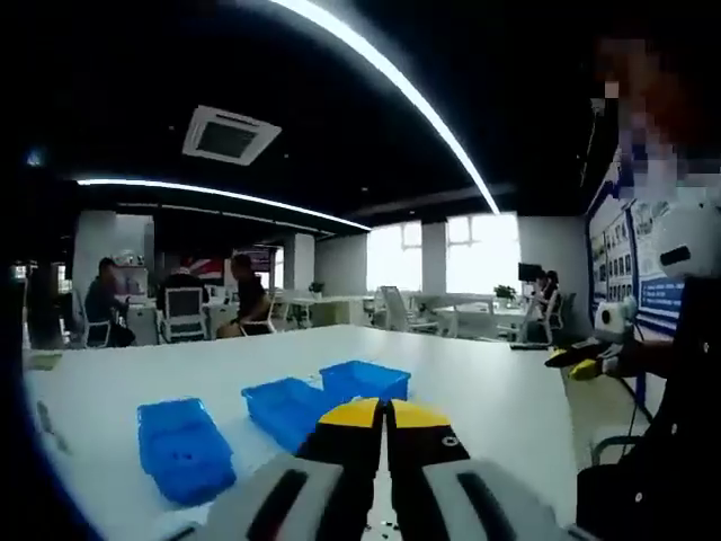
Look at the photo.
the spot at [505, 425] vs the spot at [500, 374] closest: spot at [505, 425]
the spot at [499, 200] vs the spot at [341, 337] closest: spot at [341, 337]
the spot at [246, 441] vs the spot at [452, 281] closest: spot at [246, 441]
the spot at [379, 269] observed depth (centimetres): 553.7
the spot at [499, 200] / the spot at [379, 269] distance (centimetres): 311.5
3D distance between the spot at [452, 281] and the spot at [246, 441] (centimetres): 496.5
